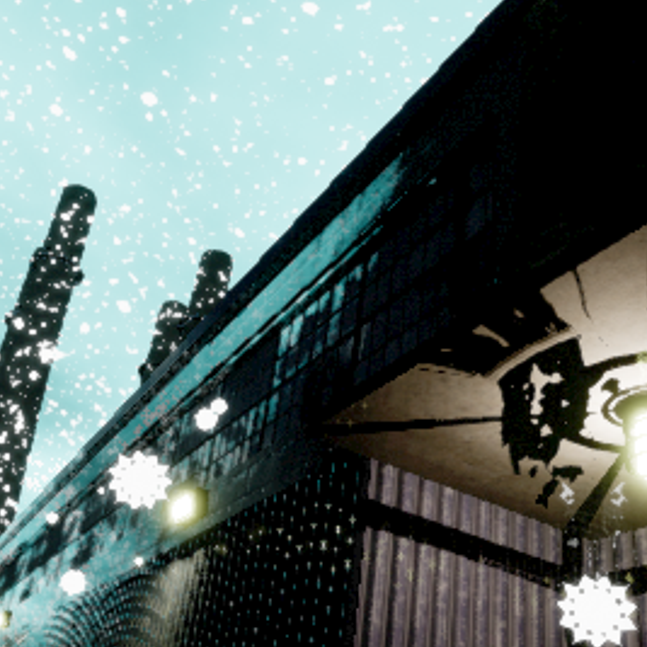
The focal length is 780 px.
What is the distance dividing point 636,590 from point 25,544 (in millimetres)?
13544

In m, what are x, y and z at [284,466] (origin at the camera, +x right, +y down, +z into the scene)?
(-0.31, 1.14, 5.96)

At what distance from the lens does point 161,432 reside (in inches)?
390

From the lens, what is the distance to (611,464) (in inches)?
180

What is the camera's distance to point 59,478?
44.6 ft

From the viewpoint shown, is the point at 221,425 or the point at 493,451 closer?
the point at 493,451

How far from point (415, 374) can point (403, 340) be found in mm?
1486

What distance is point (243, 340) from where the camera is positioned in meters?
7.97

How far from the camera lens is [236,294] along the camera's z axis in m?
8.31

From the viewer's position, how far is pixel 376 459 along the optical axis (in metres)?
4.89

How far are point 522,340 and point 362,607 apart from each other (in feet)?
6.13

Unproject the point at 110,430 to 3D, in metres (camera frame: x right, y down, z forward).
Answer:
(-3.22, 1.64, 11.43)

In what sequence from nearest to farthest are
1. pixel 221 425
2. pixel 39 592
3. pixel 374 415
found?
pixel 374 415 → pixel 221 425 → pixel 39 592

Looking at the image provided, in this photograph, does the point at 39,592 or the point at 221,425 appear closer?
the point at 221,425

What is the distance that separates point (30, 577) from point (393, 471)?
11813 mm

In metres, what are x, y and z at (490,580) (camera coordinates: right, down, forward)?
(1.11, 1.72, 4.98)

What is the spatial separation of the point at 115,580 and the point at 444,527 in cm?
531

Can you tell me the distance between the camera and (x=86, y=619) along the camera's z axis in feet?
30.3

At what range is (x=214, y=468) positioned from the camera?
772cm

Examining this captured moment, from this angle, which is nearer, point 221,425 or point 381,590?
point 381,590

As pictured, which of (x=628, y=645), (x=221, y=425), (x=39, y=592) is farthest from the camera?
(x=39, y=592)

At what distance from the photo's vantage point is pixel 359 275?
651 cm

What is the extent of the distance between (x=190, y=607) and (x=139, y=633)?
1.26 metres
